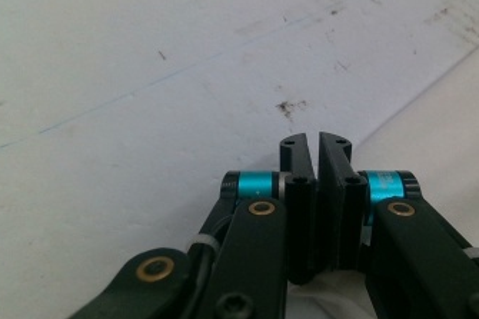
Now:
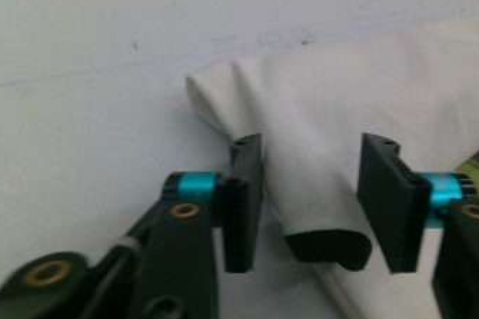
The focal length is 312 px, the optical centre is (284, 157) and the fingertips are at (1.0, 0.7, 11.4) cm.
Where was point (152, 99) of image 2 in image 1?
[197, 112]
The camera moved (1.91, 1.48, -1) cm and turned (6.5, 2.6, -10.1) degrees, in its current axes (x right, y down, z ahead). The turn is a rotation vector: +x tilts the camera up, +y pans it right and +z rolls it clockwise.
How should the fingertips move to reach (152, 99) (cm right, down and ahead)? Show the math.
In image 1: (197, 112)
Lens distortion: small
With the camera's turn undone = (197, 112) rotated by (-6.5, -2.6, 10.1) degrees = (189, 131)
Parallax in x = 189 − 152 = 37 px
Pixels from centre = 189 − 284 = -95 px
Depth = (focal length × move right − pixels from centre × move ahead) ÷ parallax = (312 × 1.91 − (-95) × (-1)) ÷ 37 = (595.92 − 95) ÷ 37 = 500.92 ÷ 37 = 13.5 cm
Right of the camera = (x − centre x) × depth ÷ focal length = (152 − 284) × 13.5 ÷ 312 = -5.7 cm
Down from the camera = (y − centre y) × depth ÷ focal length = (99 − 157) × 13.5 ÷ 312 = -2.5 cm
Offset = (right, down, depth) − fingertips = (-5.7, -2.5, 13.5) − (1.0, 0.7, 11.4) = (-6.7, -3.2, 2.1) cm
Is that point where the fingertips would close? no
